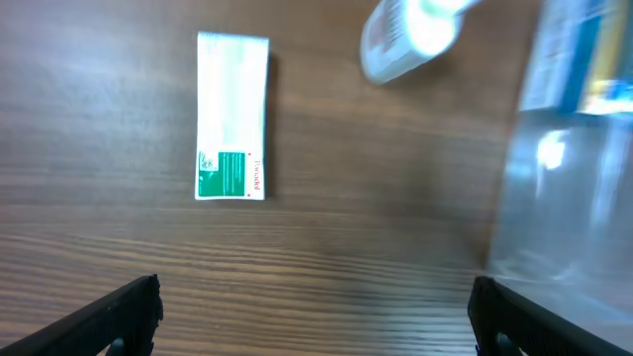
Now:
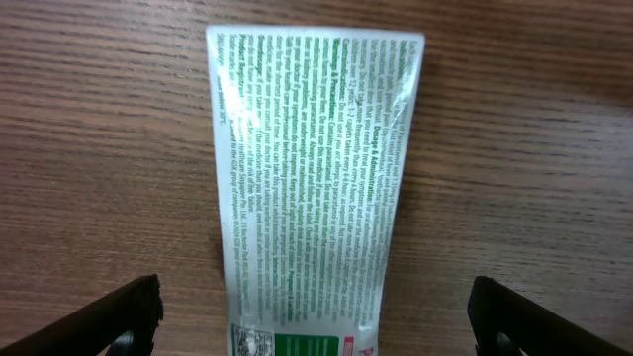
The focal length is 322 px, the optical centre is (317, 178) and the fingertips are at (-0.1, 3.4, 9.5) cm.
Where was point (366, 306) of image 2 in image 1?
[256, 136]
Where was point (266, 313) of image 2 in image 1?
[214, 140]
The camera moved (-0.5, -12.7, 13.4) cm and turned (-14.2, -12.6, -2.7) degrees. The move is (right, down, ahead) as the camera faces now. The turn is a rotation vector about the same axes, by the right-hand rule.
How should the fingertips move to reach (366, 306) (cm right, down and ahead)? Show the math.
Match in image 1: (256, 136)
Lens distortion: small
With the camera's turn undone = (256, 136) rotated by (14.2, 12.6, 2.7) degrees = (330, 50)
Parallax in y = 50 − 306 = -256 px
Pixels from centre = 50 − 178 = -128 px
Depth = (focal length × move down − pixels from centre × move ahead) ÷ parallax = (322 × (-12.7) − (-128) × 13.4) ÷ (-256) = (-4089.4 − (-1715.2)) ÷ (-256) = -2374.2 ÷ (-256) = 9.3 cm
Right of the camera = (x − centre x) × depth ÷ focal length = (366 − 317) × 9.3 ÷ 322 = 1.4 cm
Down from the camera = (y − centre y) × depth ÷ focal length = (306 − 178) × 9.3 ÷ 322 = 3.7 cm
Offset = (right, down, depth) − fingertips = (1.4, 3.7, 9.3) − (-0.1, 3.4, 9.5) = (1.5, 0.3, -0.2) cm
If I closed now, would that point be between the fingertips? yes
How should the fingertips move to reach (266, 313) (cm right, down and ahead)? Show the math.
Match in image 1: (214, 140)
Lens distortion: small
With the camera's turn undone = (214, 140) rotated by (14.2, 12.6, 2.7) degrees = (288, 55)
Parallax in y = 55 − 313 = -258 px
Pixels from centre = 55 − 178 = -123 px
Depth = (focal length × move down − pixels from centre × move ahead) ÷ parallax = (322 × (-12.7) − (-123) × 13.4) ÷ (-258) = (-4089.4 − (-1648.2)) ÷ (-258) = -2441.2 ÷ (-258) = 9.5 cm
Right of the camera = (x − centre x) × depth ÷ focal length = (266 − 317) × 9.5 ÷ 322 = -1.5 cm
Down from the camera = (y − centre y) × depth ÷ focal length = (313 − 178) × 9.5 ÷ 322 = 4.0 cm
Offset = (right, down, depth) − fingertips = (-1.5, 4.0, 9.5) − (-0.1, 3.4, 9.5) = (-1.4, 0.6, 0.0) cm
If I closed now, would that point be between the fingertips? yes
